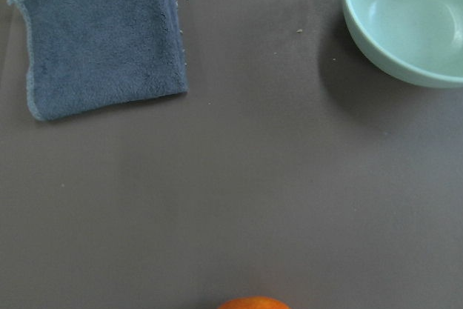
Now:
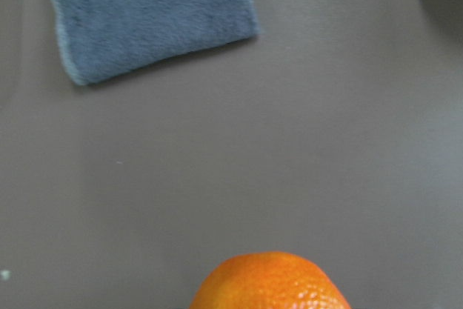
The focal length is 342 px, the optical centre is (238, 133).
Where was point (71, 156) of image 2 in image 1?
[27, 178]
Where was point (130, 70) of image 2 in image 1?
[82, 112]
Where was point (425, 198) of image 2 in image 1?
[303, 239]
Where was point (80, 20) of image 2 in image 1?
[46, 69]
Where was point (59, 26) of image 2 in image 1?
[30, 72]
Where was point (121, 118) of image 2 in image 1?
[69, 150]
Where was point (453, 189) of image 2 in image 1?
[327, 234]
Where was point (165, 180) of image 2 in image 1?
[97, 204]
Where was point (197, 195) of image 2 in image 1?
[121, 220]
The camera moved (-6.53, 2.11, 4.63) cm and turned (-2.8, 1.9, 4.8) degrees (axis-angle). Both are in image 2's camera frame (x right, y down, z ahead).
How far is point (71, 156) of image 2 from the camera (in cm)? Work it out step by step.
Same point in image 1: (27, 178)
Lens distortion: small
Corrected for the turn = (27, 178) rotated by (2.8, -1.9, -4.8) degrees = (16, 180)
Disparity in x = 16 − 71 = -55 px
Pixels from centre = 16 − 238 = -222 px
Depth = (focal length × move right − pixels from centre × move ahead) / disparity = (342 × (-6.53) − (-222) × 4.63) / (-55) = (-2233.26 − (-1027.86)) / (-55) = -1205.4 / (-55) = 21.9 cm
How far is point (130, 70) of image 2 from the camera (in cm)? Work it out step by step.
Same point in image 1: (82, 112)
Lens distortion: small
Corrected for the turn = (82, 112) rotated by (2.8, -1.9, -4.8) degrees = (66, 109)
Disparity in x = 66 − 130 = -64 px
Pixels from centre = 66 − 238 = -172 px
Depth = (focal length × move right − pixels from centre × move ahead) / disparity = (342 × (-6.53) − (-172) × 4.63) / (-64) = (-2233.26 − (-796.36)) / (-64) = -1436.9 / (-64) = 22.5 cm
